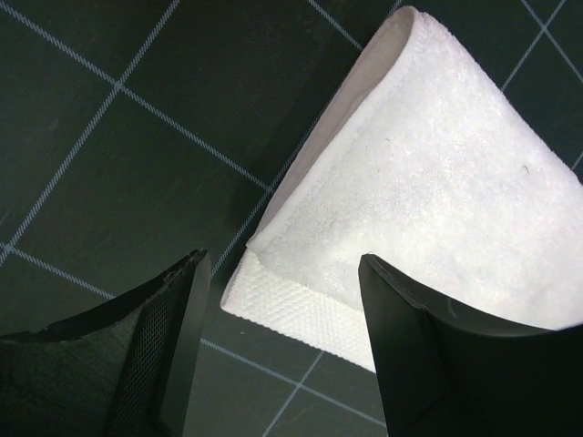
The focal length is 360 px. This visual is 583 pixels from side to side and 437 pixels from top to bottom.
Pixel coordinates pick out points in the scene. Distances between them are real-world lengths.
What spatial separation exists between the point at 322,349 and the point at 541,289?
0.180 meters

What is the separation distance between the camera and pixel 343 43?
0.739ft

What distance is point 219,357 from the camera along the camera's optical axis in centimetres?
24.2

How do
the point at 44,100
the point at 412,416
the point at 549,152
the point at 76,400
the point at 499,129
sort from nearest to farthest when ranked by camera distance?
the point at 76,400, the point at 412,416, the point at 44,100, the point at 499,129, the point at 549,152

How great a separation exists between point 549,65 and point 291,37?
20.8 centimetres

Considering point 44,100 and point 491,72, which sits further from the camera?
point 491,72

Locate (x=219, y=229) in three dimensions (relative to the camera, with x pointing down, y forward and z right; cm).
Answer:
(0.6, 22.6, -4.6)

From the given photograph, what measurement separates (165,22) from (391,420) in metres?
0.216

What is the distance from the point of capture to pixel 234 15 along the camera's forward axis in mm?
204

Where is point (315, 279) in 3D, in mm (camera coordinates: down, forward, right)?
(36, 218, 14)

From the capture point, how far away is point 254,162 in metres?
0.224

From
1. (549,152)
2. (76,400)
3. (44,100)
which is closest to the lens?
(76,400)

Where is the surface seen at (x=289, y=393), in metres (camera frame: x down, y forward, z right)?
(0.128, 0.264, -0.002)

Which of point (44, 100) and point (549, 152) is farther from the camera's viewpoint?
point (549, 152)

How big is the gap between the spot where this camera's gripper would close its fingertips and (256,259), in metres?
0.072

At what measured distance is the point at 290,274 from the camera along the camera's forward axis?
21.8cm

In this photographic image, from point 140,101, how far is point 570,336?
0.213 m

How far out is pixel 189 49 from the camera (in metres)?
0.201

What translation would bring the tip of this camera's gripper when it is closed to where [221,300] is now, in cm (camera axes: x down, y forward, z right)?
(3.0, 6.4, -3.9)

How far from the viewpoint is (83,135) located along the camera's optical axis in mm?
195

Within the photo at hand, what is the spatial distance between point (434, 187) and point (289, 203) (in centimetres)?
9.5

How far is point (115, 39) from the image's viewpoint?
0.623ft

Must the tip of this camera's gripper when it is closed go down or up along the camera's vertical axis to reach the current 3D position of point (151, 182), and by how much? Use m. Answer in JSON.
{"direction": "up", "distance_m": 0.041}

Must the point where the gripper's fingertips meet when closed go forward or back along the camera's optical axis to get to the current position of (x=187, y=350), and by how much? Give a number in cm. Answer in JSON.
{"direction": "back", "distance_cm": 3.2}

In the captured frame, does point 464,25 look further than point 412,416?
Yes

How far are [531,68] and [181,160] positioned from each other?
0.266 meters

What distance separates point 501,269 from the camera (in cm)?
25.9
